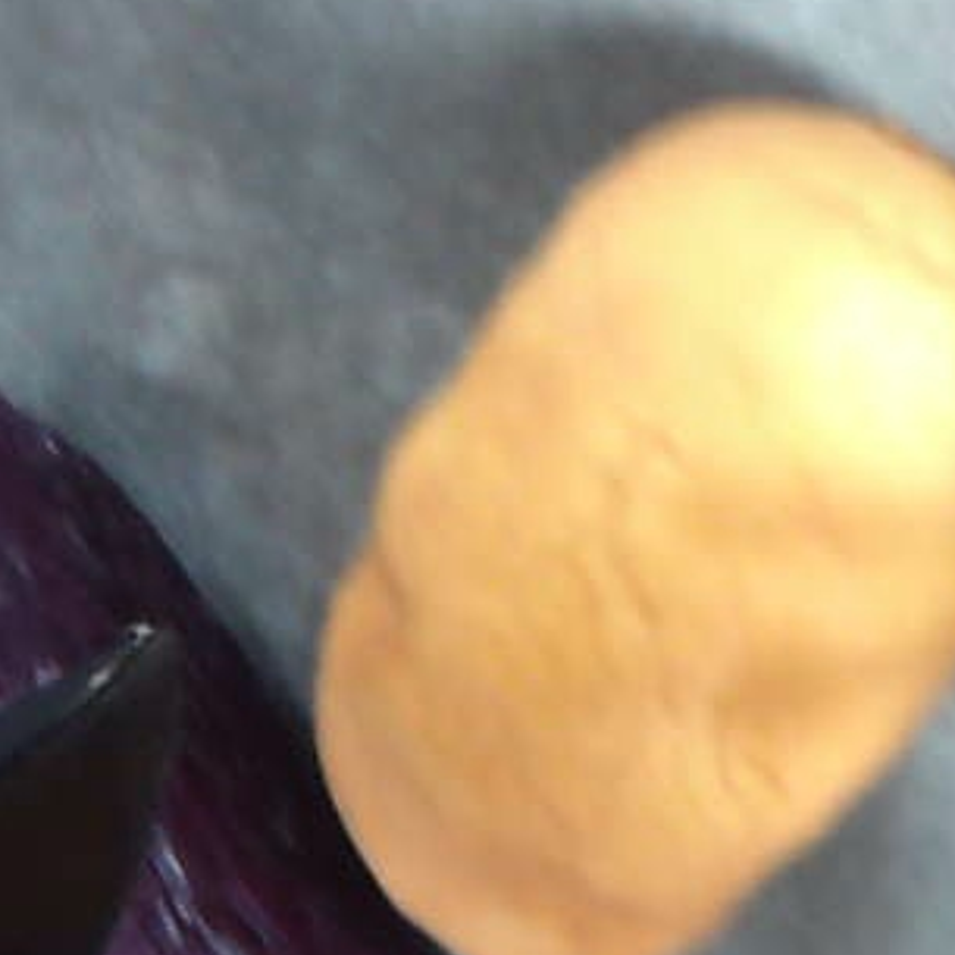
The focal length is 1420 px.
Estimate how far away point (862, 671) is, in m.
0.133
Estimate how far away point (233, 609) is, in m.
0.208
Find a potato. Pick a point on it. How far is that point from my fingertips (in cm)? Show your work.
Where the fingertips would meet: pixel (661, 668), depth ≈ 13.3 cm
Potato: pixel (712, 505), depth ≈ 12.8 cm
Forward = object depth - fingertip depth = 12.8 - 13.3 = -0.5 cm
Right of the fingertips ≈ 0.5 cm
Down from the fingertips ≈ -1.6 cm
Straight-line distance = sqrt(forward^2 + right^2 + down^2) = sqrt((-0.5)^2 + 0.5^2 + (-1.6)^2) = 1.7 cm
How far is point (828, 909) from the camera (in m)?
0.186
